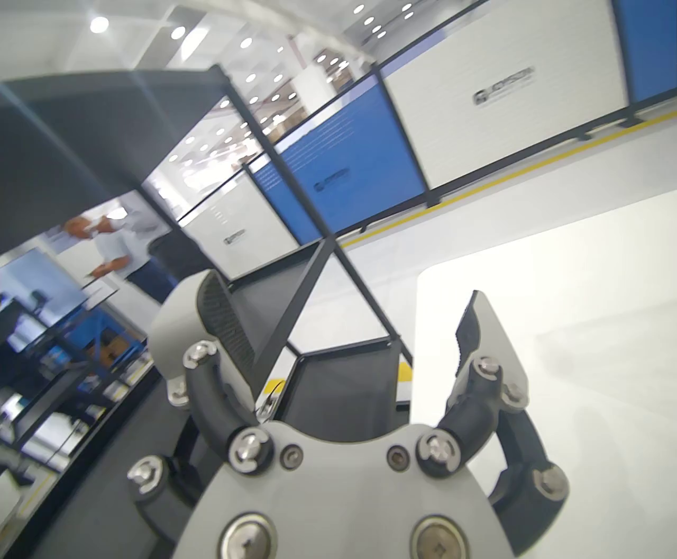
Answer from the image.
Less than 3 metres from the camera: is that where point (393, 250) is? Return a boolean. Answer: True
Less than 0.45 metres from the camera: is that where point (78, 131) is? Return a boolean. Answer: True
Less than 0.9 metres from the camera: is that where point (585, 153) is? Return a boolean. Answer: False
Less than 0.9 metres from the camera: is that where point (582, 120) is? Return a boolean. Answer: False
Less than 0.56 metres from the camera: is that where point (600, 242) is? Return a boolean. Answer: True
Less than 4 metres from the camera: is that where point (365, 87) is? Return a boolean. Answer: True
